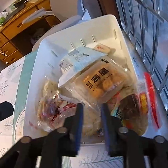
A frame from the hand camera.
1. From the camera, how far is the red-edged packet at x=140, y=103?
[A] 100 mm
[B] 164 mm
[B] 164 mm
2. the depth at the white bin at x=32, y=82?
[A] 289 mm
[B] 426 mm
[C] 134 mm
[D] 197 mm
[A] 289 mm
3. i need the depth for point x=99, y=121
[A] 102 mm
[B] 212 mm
[B] 212 mm
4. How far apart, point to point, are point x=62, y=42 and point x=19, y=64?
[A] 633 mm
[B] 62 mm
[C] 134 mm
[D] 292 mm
[D] 292 mm
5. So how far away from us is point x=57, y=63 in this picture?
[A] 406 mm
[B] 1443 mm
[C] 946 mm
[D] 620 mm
[A] 406 mm
